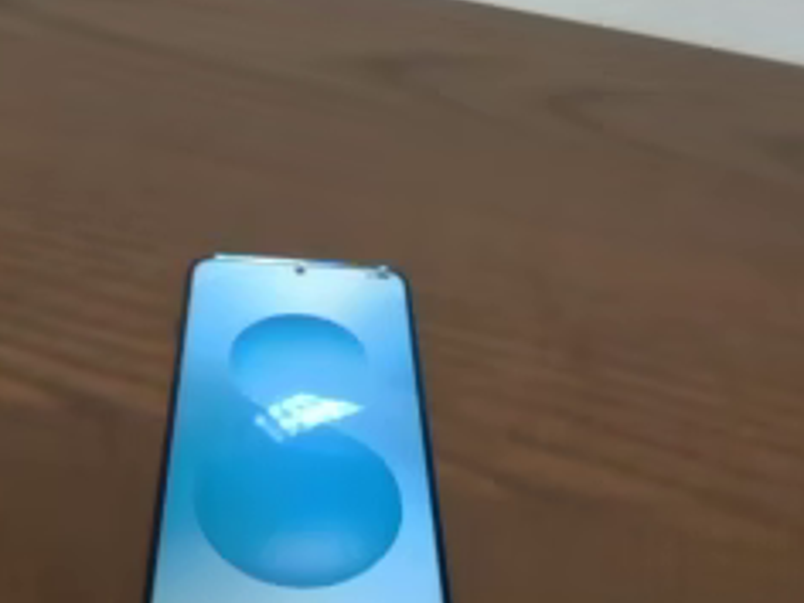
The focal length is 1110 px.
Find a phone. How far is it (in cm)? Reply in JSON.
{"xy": [298, 601], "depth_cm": 27.1}
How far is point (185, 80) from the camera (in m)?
0.499
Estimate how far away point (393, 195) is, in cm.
44.6
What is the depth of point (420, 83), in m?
0.530
